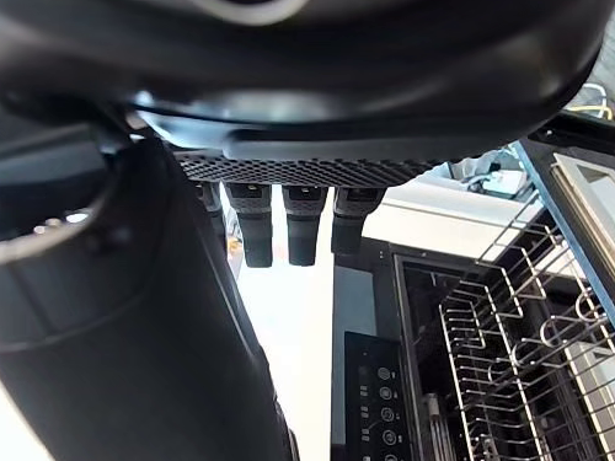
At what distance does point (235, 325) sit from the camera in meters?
0.07

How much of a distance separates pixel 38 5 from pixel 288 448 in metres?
0.10

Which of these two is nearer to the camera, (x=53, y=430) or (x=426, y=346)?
(x=53, y=430)

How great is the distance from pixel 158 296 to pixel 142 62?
3.3 cm

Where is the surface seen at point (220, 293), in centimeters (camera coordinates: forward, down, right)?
(6.9, 1.2, -1.6)

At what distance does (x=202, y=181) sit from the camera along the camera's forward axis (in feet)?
0.36

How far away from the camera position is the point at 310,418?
1.274 ft

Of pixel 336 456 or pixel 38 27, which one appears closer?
pixel 38 27

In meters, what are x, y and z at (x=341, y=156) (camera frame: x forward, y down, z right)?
(0.065, -0.013, 0.006)

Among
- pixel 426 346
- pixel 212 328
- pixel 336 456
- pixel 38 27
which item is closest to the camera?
pixel 38 27

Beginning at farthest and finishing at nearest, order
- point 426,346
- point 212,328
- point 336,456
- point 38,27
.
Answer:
1. point 426,346
2. point 336,456
3. point 212,328
4. point 38,27

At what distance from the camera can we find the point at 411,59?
4.8 centimetres

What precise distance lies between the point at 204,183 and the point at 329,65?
8.0 cm

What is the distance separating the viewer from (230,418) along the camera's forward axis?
0.07 metres

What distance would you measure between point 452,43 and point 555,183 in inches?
14.94

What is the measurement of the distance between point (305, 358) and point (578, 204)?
1.029 feet

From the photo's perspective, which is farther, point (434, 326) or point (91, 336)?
point (434, 326)

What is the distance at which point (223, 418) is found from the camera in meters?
0.07

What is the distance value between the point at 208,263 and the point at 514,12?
0.06m

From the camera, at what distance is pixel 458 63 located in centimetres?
4.9

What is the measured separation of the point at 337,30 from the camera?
0.147 ft

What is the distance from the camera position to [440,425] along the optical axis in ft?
1.45

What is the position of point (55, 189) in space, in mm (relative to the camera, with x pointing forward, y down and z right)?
(52, -6, -36)
